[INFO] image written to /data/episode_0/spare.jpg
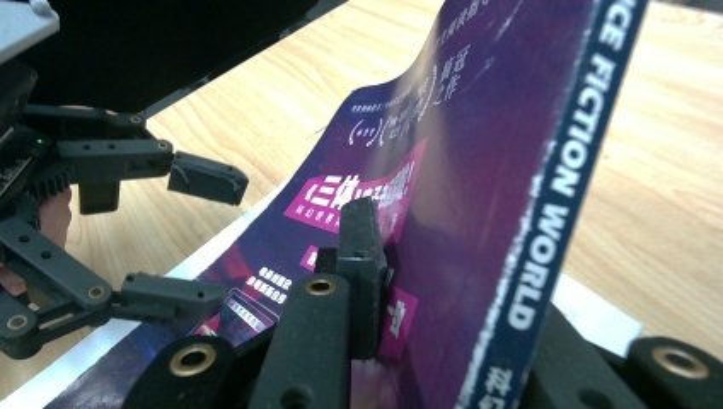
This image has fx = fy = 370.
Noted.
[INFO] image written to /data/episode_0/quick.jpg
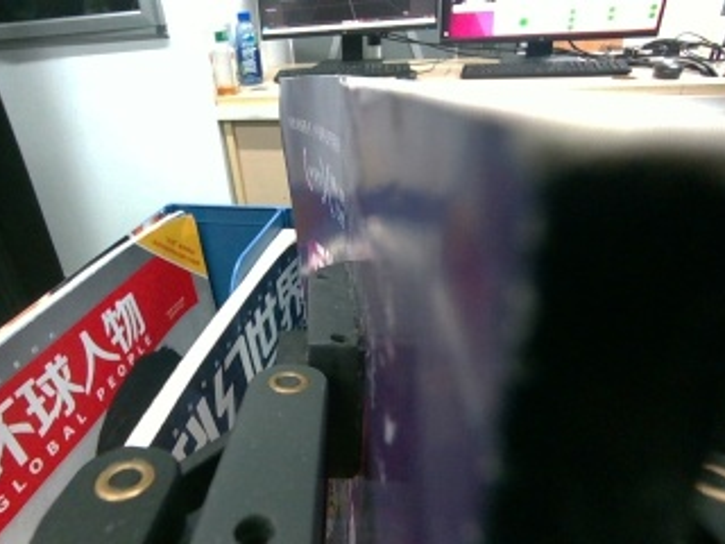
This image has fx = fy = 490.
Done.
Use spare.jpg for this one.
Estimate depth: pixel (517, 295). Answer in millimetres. 44 mm
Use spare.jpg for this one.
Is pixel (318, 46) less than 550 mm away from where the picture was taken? yes
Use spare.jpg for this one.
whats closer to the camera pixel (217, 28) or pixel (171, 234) pixel (171, 234)
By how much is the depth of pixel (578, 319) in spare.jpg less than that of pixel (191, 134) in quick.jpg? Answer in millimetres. 1300 mm
